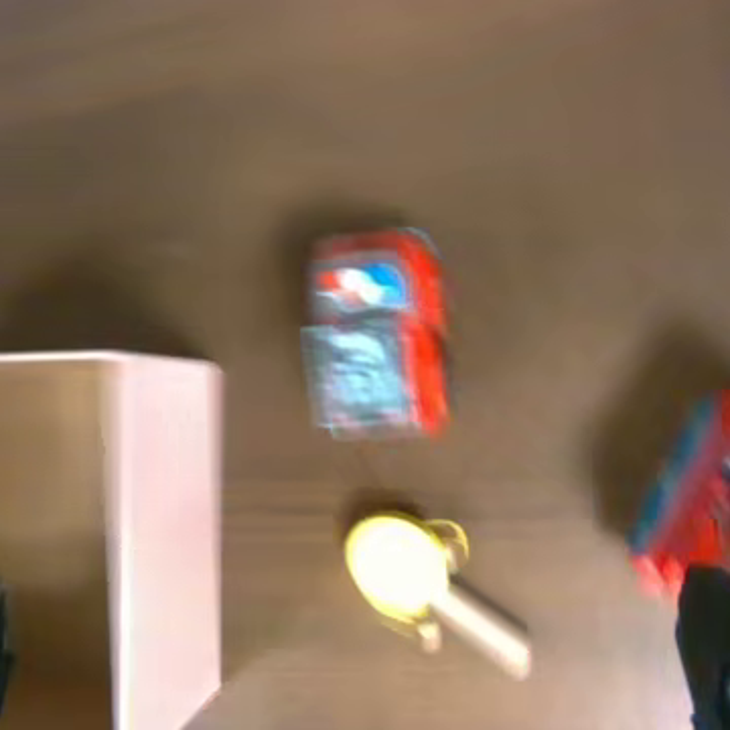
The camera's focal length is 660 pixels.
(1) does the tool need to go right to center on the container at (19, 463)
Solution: nope
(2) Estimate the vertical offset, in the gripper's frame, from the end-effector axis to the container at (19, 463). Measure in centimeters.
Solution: down 14.8 cm
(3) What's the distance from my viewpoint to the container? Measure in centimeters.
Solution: 39.6 cm
